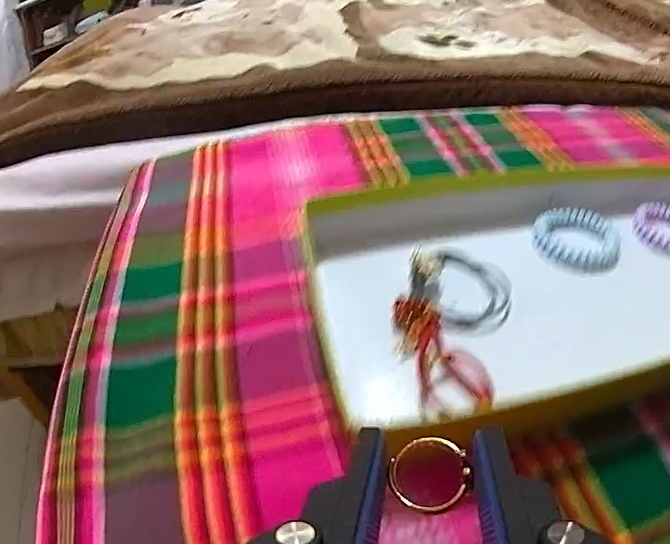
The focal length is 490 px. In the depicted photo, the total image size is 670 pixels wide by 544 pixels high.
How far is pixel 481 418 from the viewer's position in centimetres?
15.6

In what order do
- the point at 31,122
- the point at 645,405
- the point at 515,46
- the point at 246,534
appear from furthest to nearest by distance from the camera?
the point at 515,46, the point at 31,122, the point at 645,405, the point at 246,534

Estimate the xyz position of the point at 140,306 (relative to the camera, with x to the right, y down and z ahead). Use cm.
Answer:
(-10.9, 1.7, 25.7)

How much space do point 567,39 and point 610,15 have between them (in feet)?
1.210

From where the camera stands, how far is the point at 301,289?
0.259 meters

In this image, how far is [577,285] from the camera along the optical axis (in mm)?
241

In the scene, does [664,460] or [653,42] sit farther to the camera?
[653,42]

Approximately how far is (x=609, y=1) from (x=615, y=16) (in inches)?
4.33

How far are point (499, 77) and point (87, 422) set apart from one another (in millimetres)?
568

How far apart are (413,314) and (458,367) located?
0.034m

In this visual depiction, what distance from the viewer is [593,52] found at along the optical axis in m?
0.783

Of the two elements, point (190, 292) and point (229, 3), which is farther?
point (229, 3)

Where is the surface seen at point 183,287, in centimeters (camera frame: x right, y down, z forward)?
(-8.7, 0.7, 26.7)

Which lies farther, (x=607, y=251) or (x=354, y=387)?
(x=607, y=251)

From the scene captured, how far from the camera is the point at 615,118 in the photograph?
422 mm

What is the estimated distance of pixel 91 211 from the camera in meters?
0.483

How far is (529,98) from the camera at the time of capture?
0.547m

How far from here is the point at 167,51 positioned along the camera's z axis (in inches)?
33.94

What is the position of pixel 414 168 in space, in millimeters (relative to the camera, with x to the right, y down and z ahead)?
(57, -77, 351)

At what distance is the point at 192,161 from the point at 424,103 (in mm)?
291

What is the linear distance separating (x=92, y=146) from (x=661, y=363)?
1.951 ft

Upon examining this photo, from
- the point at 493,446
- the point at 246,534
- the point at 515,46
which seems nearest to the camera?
the point at 493,446

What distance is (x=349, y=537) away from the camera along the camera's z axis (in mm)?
77
